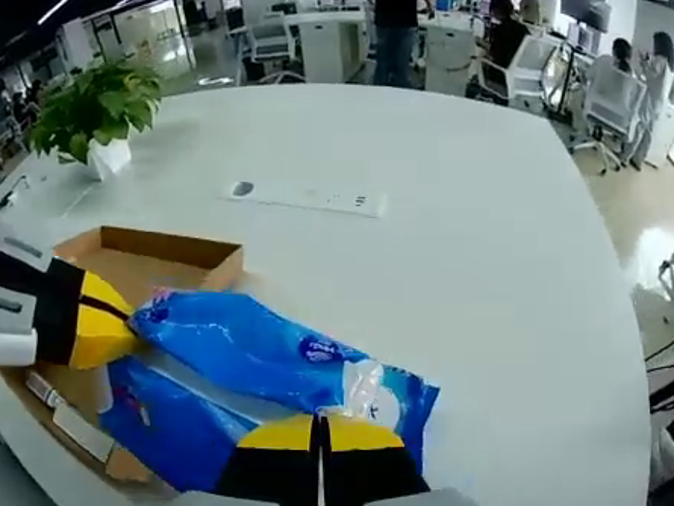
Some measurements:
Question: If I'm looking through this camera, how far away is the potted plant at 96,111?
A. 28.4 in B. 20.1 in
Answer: B

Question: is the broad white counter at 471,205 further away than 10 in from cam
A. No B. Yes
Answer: B

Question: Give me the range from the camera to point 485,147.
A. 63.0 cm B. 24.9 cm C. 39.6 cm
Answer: A

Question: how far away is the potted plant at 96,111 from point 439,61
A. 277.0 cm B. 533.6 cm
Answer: A

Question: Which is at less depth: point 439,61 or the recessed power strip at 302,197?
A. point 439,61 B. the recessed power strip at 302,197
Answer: B

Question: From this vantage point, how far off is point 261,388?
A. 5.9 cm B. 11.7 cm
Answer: B

